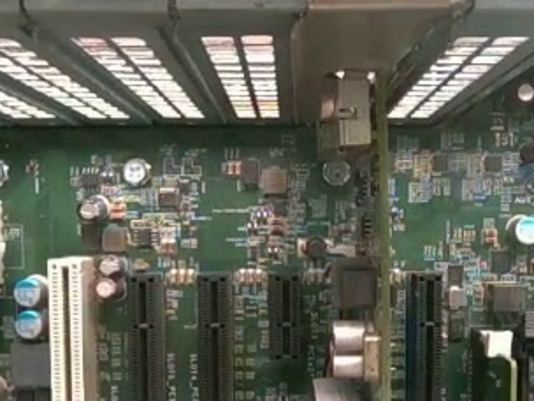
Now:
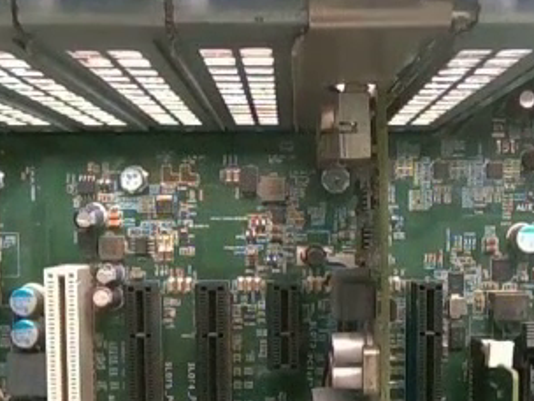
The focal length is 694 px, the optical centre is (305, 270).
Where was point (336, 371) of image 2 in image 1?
[337, 360]
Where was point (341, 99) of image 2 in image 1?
[341, 86]
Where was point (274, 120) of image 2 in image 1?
[275, 113]
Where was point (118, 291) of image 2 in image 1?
[121, 282]
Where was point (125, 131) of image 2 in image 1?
[128, 124]
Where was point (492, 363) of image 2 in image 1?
[491, 353]
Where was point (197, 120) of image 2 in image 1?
[199, 112]
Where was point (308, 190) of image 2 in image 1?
[309, 183]
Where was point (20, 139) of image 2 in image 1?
[24, 133]
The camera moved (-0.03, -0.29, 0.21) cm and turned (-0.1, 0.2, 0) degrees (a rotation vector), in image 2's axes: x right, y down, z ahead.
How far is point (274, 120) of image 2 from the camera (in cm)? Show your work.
Match in image 1: (275, 113)
Lens distortion: small
Without the rotation = (275, 113) rotated by (0.1, -0.2, 0) degrees = (273, 112)
Shift in y = 112 - 120 = -8 px, too small to triangulate
Depth by eye ~ 17.9 cm
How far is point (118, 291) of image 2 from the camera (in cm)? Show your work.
Match in image 1: (121, 282)
Lens distortion: small
Without the rotation = (121, 282) rotated by (0.1, -0.2, 0) degrees = (118, 281)
Shift in y = 281 - 291 = -10 px
Pixels from centre = 281 - 270 = 11 px
Depth = (focal length * move down - pixels from centre * move ahead) / shift = (694 * (-0.29) - 11 * 0.21) / (-10) = (-201.26 - 2.31) / (-10) = -203.57 / (-10) = 20.4 cm
